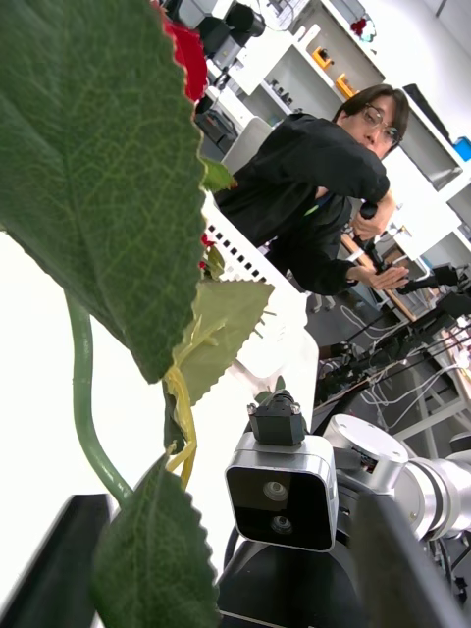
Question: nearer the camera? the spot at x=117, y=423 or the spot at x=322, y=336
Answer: the spot at x=117, y=423

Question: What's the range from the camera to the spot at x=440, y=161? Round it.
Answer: approx. 3.7 m

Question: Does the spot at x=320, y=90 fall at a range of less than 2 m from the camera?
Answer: no

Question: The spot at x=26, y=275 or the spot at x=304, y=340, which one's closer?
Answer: the spot at x=26, y=275

